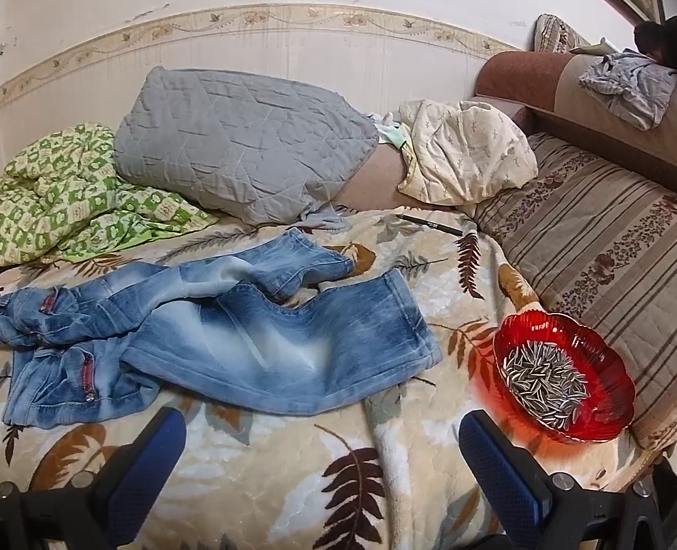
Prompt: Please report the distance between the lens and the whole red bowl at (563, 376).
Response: Roughly 33.6 centimeters.

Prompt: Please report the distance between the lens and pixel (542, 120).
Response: Roughly 70.1 centimeters.

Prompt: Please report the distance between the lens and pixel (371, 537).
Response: Roughly 19.8 centimeters.

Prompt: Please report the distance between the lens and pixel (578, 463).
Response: Roughly 24.4 centimeters.

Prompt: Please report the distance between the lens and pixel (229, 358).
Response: Roughly 33.5 centimeters.

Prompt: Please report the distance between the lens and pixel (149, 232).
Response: Roughly 60.3 centimeters.

